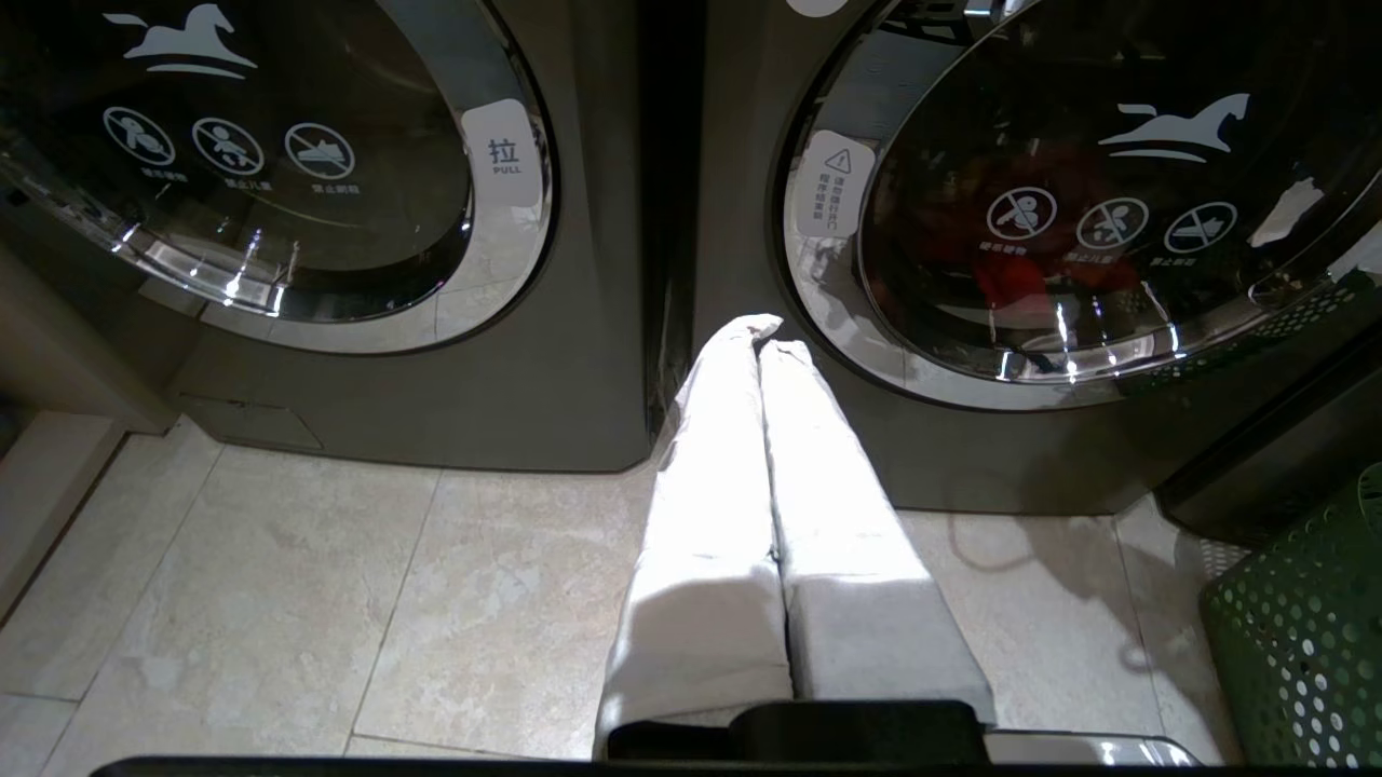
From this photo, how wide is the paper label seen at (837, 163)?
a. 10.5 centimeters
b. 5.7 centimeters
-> b
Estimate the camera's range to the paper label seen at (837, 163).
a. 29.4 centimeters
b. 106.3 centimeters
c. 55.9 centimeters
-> c
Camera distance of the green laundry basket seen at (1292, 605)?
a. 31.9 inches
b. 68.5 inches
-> a
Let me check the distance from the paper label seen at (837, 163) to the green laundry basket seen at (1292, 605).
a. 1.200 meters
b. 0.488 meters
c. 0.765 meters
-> c
